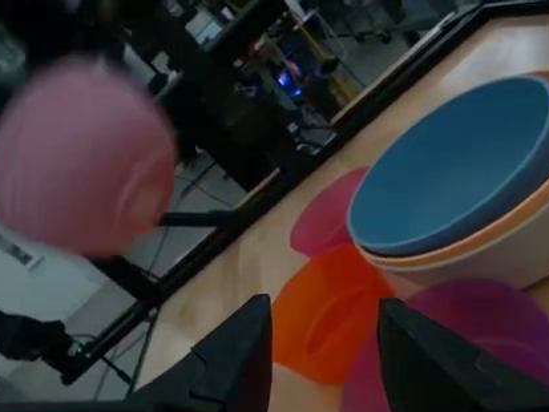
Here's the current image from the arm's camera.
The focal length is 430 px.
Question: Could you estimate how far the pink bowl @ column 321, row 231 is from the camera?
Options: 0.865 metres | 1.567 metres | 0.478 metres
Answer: 0.478 metres

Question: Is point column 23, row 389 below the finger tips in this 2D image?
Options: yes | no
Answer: yes

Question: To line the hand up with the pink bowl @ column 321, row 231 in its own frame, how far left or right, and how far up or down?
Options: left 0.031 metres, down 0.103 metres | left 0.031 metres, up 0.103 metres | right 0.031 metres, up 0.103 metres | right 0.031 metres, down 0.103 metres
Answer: right 0.031 metres, down 0.103 metres

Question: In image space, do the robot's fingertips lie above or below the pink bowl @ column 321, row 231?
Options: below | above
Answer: below

